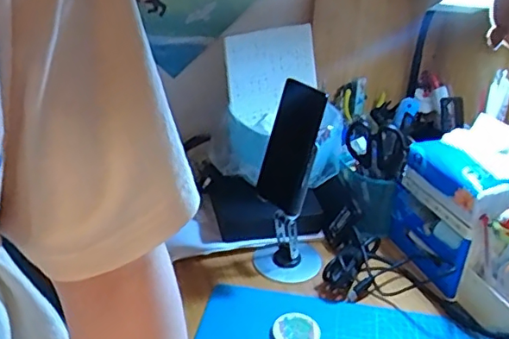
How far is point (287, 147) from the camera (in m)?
0.72
